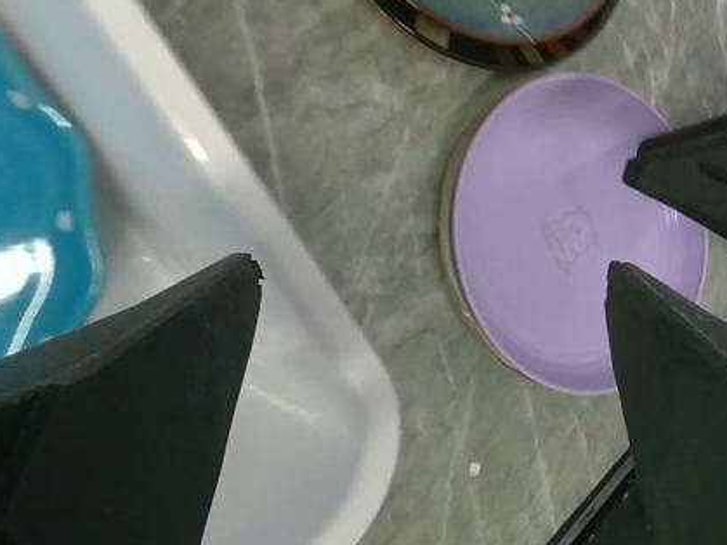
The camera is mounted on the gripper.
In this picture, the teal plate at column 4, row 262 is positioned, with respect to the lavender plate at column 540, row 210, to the left.
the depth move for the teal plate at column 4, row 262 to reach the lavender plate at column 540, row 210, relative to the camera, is farther
